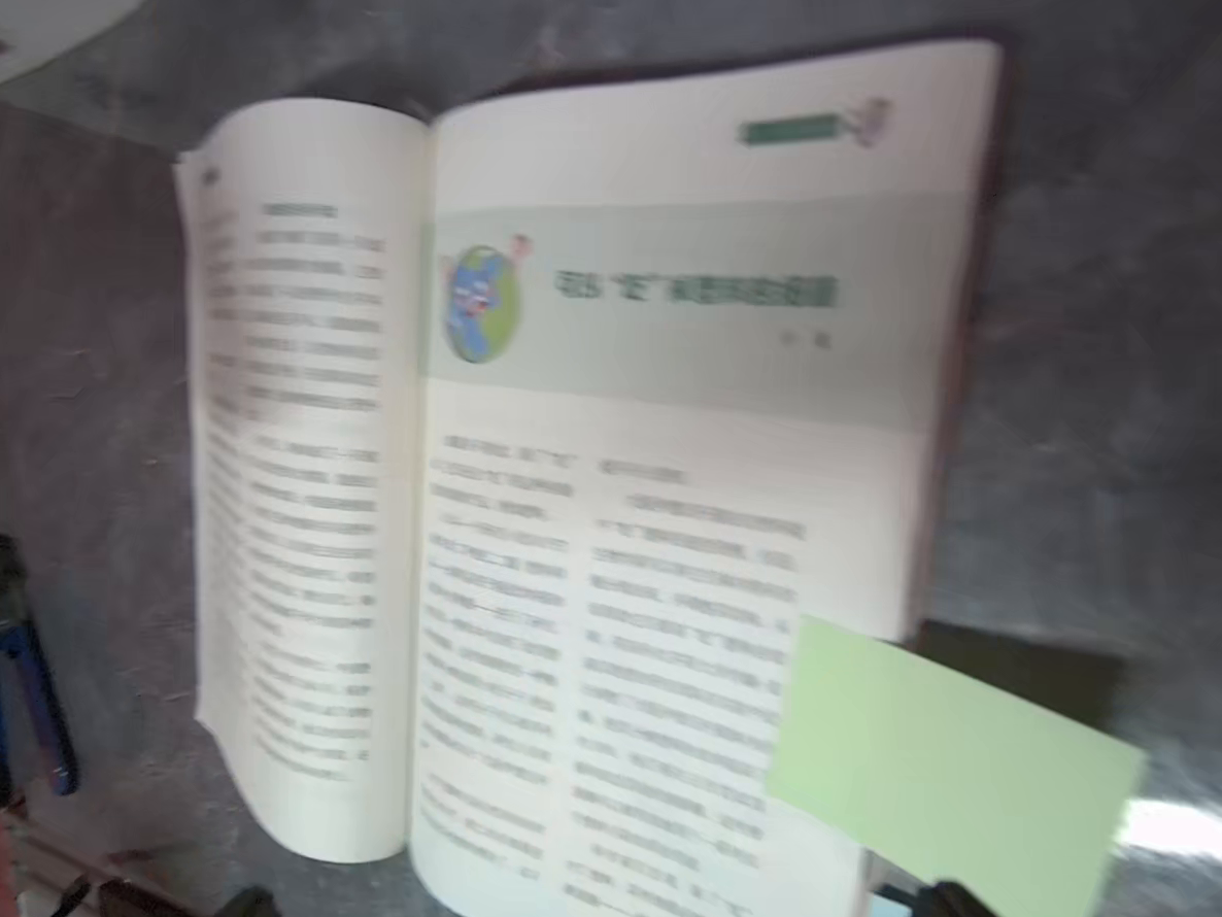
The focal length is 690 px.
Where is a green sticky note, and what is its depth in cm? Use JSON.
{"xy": [950, 772], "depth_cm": 17.8}
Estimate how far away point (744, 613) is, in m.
0.20
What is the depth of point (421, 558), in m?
0.27
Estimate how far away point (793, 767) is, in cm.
20.0
